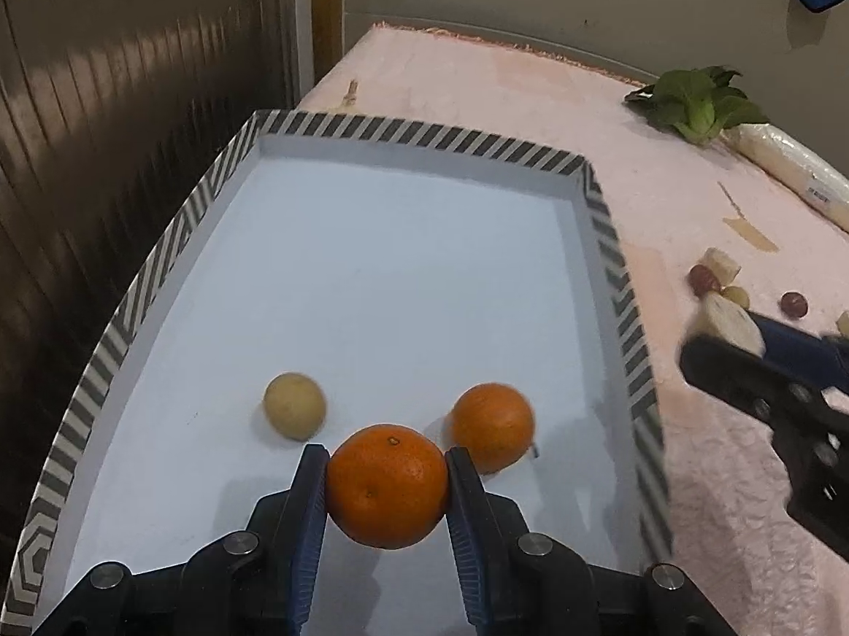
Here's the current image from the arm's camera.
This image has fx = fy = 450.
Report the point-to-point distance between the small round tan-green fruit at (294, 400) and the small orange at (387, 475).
Roughly 6.9 centimeters.
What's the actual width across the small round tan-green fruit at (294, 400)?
Roughly 2.6 centimeters.
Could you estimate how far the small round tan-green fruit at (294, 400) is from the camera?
Roughly 16.4 centimeters.
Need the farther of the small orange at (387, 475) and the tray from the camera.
The tray.
